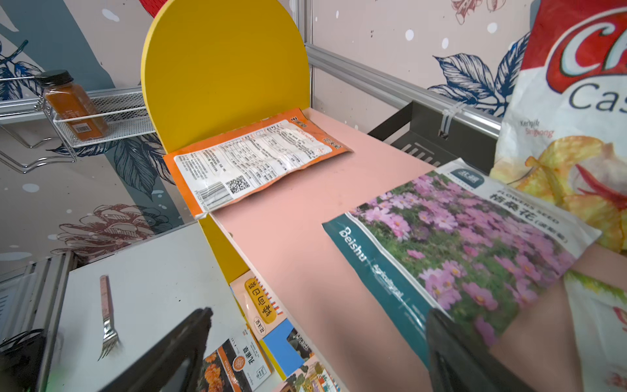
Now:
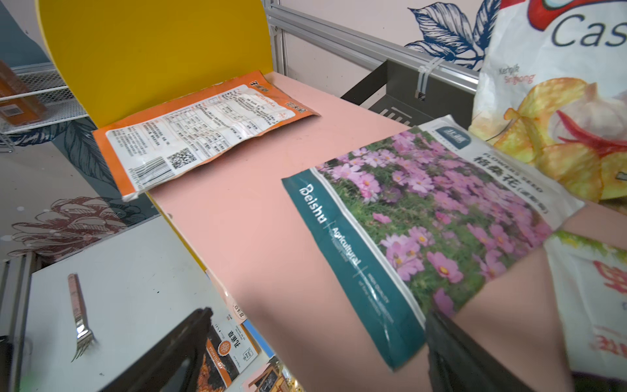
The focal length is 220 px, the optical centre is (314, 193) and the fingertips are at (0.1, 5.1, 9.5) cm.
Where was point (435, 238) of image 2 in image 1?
[467, 269]
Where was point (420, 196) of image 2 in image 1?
[446, 233]
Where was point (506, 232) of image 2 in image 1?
[531, 262]
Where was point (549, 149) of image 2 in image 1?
[569, 198]
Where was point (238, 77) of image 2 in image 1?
[281, 114]
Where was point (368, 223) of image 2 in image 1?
[405, 259]
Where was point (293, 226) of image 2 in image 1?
[337, 260]
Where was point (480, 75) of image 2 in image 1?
[502, 124]
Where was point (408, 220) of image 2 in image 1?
[439, 255]
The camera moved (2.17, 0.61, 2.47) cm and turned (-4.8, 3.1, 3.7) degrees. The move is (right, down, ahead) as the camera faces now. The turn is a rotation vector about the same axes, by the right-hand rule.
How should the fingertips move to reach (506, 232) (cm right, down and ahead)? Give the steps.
Same point in image 1: (531, 262)
Lens distortion: small
Without the rotation = (531, 262) rotated by (4.8, -3.1, -3.7) degrees = (508, 227)
Shift in y = 227 − 232 = -5 px, too small to triangulate
Depth ≈ 12.6 cm
Right of the camera = (x − centre x) × depth / focal length = (506 − 314) × 12.6 / 220 = 11.0 cm
Down from the camera = (y − centre y) × depth / focal length = (232 − 193) × 12.6 / 220 = 2.2 cm
From the fingertips = (right, down, depth) − fingertips = (11.0, 2.2, 12.6) − (0.1, 5.1, 9.5) = (10.9, -2.9, 3.1) cm
Between the fingers? no
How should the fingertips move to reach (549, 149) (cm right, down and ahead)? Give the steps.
Same point in image 1: (569, 198)
Lens distortion: small, but non-square pixels can throw off triangulation
Depth ≈ 16.4 cm
Right of the camera ≈ 17.5 cm
Down from the camera ≈ -3.1 cm
From the fingertips = (right, down, depth) − fingertips = (17.5, -3.1, 16.4) − (0.1, 5.1, 9.5) = (17.4, -8.2, 6.9) cm
Between the fingers? no
